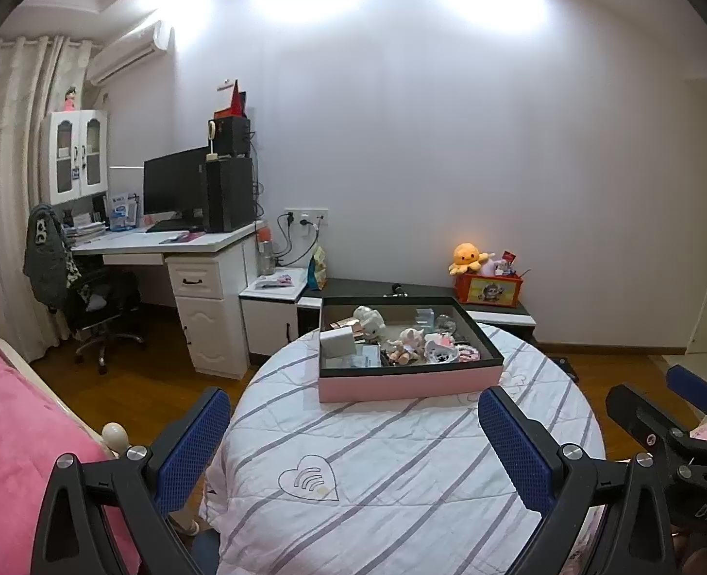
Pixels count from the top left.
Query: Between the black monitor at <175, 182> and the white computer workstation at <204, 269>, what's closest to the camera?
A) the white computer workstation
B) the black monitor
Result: A)
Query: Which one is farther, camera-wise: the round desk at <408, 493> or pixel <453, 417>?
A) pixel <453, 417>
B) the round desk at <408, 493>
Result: A)
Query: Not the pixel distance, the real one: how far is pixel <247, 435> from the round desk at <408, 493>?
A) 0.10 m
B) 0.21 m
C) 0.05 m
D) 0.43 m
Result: B)
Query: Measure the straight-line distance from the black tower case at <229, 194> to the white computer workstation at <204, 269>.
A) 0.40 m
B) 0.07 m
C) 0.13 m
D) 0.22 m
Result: A)
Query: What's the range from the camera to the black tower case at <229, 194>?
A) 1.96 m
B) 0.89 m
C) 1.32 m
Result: C)
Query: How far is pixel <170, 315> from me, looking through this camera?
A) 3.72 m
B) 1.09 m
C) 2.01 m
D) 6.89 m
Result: C)
